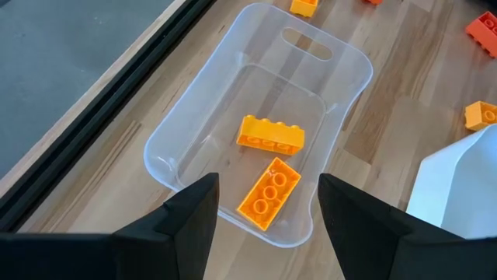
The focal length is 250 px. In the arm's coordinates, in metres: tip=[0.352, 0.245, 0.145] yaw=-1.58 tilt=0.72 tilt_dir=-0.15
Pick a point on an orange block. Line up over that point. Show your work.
Orange block: pixel (261, 205)
Spot straight below the gripper: (245, 214)
Offset right in the picture ≈ 0.016 m
Offset up in the picture ≈ 0.008 m
Picture right, in the arm's axes = (cos(yaw), sin(yaw)) = (cos(-1.58), sin(-1.58)) = (-0.009, -1.000)
Picture up, in the arm's axes = (-sin(yaw), cos(yaw)) = (1.000, -0.009)
Move = offset right × picture right + offset up × picture up = 0.016 × (-0.009, -1.000) + 0.008 × (1.000, -0.009) = (0.008, -0.016) m
Goal = tip + move = (0.352, 0.245) + (0.008, -0.016) = (0.360, 0.229) m
Length of the move = √(0.008² + (-0.016)²) = 0.018 m
Lined up before the move (within 0.02 m)? 0.018 < 0.02, so yes
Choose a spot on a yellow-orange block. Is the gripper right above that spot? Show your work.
Yellow-orange block: pixel (266, 135)
Spot straight below the gripper: (245, 214)
Offset right in the picture ≈ 0.020 m
Offset up in the picture ≈ 0.076 m
Picture right, in the arm's axes = (cos(yaw), sin(yaw)) = (cos(-1.58), sin(-1.58)) = (-0.009, -1.000)
Picture up, in the arm's axes = (-sin(yaw), cos(yaw)) = (1.000, -0.009)
Move = offset right × picture right + offset up × picture up = 0.020 × (-0.009, -1.000) + 0.076 × (1.000, -0.009) = (0.076, -0.021) m
Goal = tip + move = (0.352, 0.245) + (0.076, -0.021) = (0.428, 0.224) m
Length of the move = √(0.076² + (-0.021)²) = 0.079 m
Lined up (within 0.02 m)? 0.079 ≥ 0.02, so no
